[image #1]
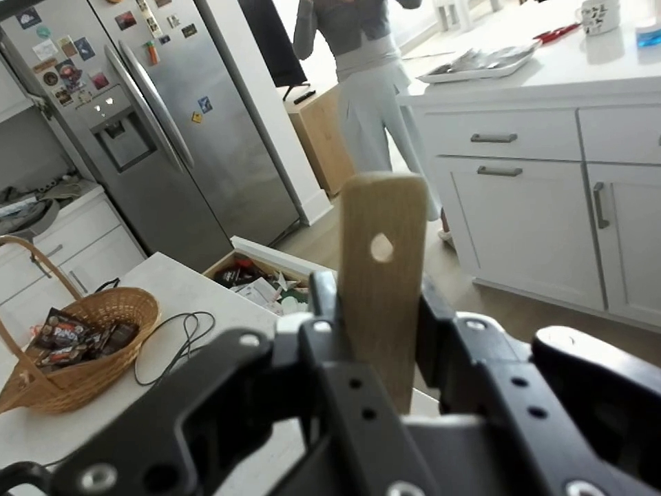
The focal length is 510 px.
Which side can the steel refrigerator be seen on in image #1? Left.
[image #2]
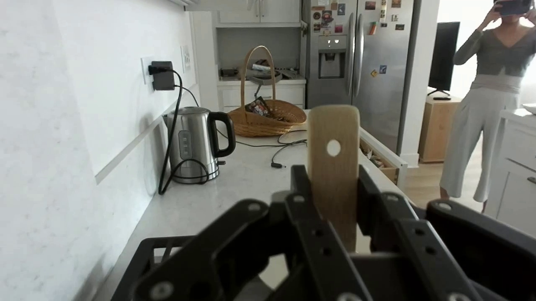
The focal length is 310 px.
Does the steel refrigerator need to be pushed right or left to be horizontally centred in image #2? Left.
